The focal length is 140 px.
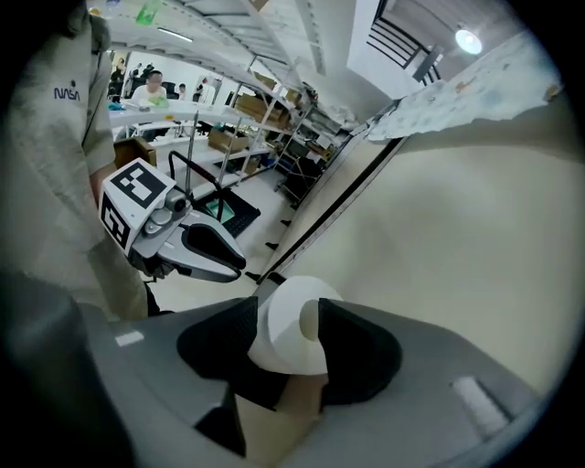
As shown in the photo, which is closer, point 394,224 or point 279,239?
point 394,224

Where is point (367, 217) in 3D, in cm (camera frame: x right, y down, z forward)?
(19.6, -3.4, 31.9)

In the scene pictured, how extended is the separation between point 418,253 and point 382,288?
5.6 centimetres

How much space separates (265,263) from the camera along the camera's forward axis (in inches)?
57.10

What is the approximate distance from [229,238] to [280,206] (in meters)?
2.22

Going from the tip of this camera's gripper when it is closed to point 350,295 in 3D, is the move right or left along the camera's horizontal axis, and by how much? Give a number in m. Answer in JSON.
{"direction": "right", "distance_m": 0.094}

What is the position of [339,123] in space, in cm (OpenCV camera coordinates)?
(102.7, -221.2, 234.6)

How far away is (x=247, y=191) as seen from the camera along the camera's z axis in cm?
213.7

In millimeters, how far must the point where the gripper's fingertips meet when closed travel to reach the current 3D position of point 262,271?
1340

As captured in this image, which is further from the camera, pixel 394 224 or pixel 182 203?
pixel 394 224

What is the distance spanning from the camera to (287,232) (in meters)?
1.65

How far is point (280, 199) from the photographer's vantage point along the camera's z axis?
2.52m

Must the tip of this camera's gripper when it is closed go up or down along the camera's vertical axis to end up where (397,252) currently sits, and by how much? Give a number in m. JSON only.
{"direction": "up", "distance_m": 0.024}

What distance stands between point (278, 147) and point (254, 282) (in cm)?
265.0

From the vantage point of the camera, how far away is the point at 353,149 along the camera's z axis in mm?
1152

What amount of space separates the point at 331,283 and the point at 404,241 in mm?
152

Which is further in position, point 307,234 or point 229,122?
point 229,122

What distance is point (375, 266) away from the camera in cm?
17.6

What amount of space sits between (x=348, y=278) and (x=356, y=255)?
2.05 inches

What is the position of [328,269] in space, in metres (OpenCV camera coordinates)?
(0.092, 0.092, 0.315)

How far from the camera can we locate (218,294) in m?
1.01

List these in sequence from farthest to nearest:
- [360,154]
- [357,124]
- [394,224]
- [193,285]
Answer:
[357,124], [193,285], [360,154], [394,224]

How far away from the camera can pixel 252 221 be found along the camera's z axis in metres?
1.66

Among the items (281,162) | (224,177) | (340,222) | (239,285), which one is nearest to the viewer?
(340,222)

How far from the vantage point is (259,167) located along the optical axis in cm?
261.2

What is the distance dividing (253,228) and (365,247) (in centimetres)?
158.0

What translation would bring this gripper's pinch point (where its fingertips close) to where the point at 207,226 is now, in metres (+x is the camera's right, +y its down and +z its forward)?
(-0.113, -0.059, 0.076)
